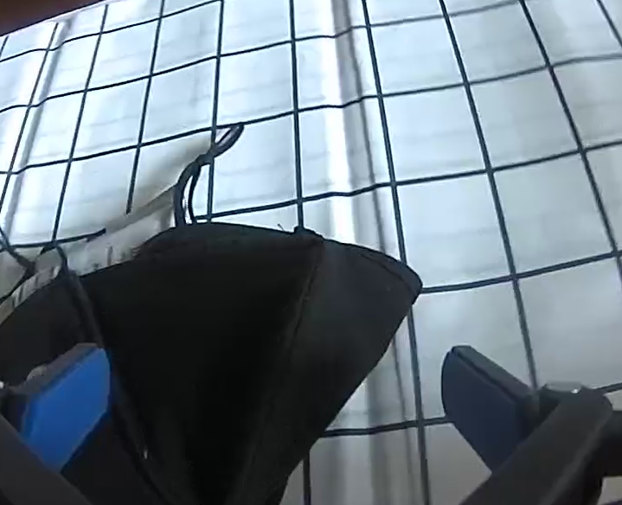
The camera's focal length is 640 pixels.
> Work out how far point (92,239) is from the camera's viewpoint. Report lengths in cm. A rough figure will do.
27cm
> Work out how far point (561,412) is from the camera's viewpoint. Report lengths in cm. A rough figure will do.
9cm
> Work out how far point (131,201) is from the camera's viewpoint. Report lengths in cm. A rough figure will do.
27cm
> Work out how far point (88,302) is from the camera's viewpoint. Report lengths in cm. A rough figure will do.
21cm
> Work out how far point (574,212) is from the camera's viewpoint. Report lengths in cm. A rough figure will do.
22cm
